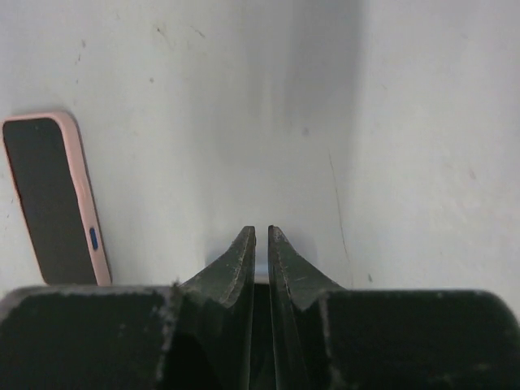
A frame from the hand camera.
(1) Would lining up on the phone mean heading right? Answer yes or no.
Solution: No.
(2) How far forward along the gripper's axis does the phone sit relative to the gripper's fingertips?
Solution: Looks like 9.7 cm.
